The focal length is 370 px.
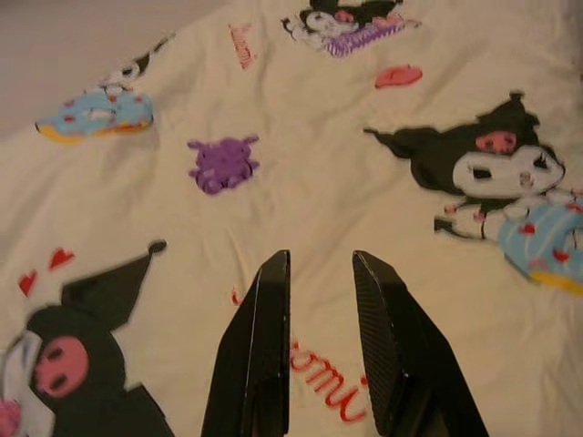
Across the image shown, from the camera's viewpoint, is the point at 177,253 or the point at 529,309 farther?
the point at 177,253

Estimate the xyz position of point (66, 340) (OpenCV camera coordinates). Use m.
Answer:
(-0.186, 0.103, 0.302)

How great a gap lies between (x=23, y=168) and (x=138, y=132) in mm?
138

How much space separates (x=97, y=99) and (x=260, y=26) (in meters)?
0.34

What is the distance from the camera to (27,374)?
295mm

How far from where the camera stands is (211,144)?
0.49 m

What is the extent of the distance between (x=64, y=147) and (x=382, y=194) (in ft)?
1.26

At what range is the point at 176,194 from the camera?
16.72 inches

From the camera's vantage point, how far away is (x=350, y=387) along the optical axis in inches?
10.17

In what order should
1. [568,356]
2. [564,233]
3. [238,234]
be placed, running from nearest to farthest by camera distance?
[568,356], [564,233], [238,234]

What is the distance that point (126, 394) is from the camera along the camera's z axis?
277 millimetres

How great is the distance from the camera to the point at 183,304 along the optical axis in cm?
32.7

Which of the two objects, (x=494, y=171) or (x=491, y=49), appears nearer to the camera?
(x=494, y=171)

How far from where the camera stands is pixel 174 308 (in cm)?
32.4

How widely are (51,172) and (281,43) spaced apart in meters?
0.45

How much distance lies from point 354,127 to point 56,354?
0.41m

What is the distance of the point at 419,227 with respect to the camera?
1.141 ft

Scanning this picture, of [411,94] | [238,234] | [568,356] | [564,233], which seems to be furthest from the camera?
[411,94]

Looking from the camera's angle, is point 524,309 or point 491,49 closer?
point 524,309

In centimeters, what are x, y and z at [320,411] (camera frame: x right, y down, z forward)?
(1.9, 13.7, 25.6)

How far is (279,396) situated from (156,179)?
1.347ft

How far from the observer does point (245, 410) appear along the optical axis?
0.203 ft

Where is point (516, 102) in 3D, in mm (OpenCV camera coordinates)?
(275, -138, 455)
